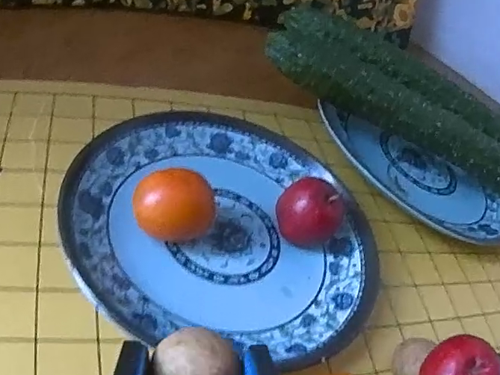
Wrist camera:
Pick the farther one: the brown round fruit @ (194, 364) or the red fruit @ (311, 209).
The red fruit sits farther back.
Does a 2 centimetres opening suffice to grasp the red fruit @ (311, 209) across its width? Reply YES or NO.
NO
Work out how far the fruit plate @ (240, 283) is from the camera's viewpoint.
It's roughly 19.5 centimetres from the lens.
